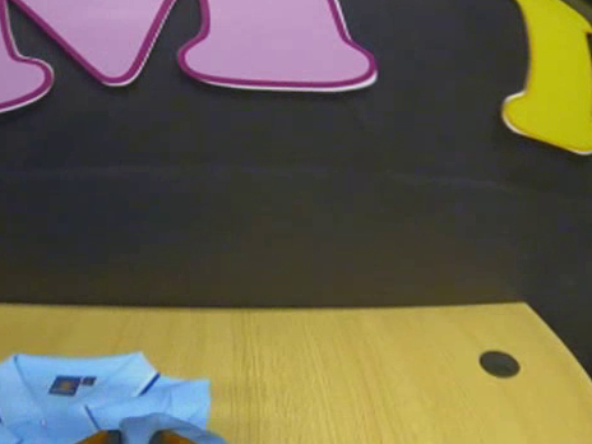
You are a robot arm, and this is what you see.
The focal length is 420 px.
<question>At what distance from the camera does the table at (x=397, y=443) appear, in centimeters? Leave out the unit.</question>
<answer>32.8</answer>
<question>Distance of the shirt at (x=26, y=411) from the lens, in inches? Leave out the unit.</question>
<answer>10.9</answer>
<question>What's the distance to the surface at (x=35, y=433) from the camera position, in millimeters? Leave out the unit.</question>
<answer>257</answer>
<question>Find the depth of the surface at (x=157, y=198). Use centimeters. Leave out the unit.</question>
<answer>38.8</answer>
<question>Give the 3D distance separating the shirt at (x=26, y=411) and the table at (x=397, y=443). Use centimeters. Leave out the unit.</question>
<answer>36.1</answer>
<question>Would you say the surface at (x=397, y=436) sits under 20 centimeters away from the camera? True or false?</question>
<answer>false</answer>
